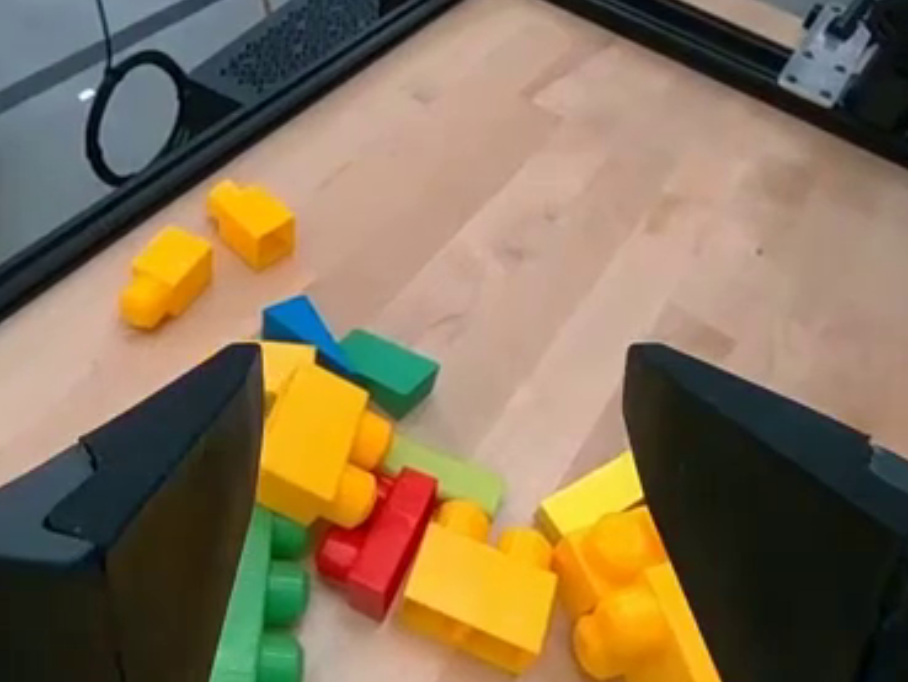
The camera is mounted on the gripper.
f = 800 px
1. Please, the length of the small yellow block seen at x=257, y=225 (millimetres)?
Around 63 mm
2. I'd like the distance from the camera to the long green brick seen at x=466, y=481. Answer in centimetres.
Around 40.8 cm
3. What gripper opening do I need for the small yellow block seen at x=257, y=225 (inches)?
Around 1.6 in
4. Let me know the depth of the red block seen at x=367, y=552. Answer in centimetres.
Around 36.1 cm
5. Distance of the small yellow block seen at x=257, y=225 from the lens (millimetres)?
Around 489 mm
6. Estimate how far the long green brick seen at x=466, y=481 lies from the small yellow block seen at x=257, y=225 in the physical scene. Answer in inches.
Around 7.7 in
